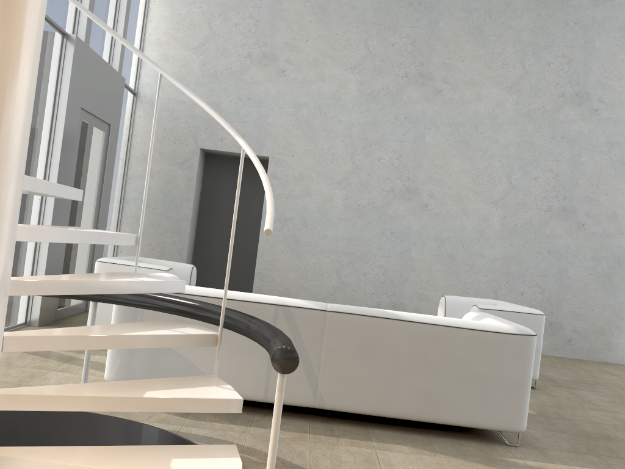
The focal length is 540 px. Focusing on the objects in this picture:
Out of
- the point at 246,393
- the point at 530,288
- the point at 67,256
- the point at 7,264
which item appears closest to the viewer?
the point at 7,264

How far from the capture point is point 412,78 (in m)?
7.01

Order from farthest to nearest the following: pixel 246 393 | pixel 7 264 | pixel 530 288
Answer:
1. pixel 530 288
2. pixel 246 393
3. pixel 7 264

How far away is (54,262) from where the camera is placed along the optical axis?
5.10 metres

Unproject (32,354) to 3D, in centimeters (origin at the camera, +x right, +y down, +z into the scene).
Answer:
(-206, 88, 399)

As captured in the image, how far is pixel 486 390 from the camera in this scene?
10.6 feet

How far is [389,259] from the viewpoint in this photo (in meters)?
6.98

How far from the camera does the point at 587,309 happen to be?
6.99 meters

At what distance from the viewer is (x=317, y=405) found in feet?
10.6

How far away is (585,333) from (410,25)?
15.0 ft

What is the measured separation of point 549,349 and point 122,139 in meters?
6.05

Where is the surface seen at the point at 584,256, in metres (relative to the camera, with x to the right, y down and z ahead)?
(3.52, 0.29, 7.00)

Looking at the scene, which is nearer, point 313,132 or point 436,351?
point 436,351

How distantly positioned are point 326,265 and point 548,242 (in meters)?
2.88

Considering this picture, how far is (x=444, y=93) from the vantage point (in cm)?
702

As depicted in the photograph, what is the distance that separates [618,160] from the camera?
23.0 feet

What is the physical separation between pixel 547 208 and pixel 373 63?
9.63ft

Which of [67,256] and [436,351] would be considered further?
[67,256]

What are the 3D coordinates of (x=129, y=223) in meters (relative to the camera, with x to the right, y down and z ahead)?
(-2.35, -0.15, 6.97)

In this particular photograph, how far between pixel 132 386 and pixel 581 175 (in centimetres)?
655

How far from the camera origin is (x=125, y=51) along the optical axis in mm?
6521

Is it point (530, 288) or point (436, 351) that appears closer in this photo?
point (436, 351)

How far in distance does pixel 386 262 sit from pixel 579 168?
9.14ft
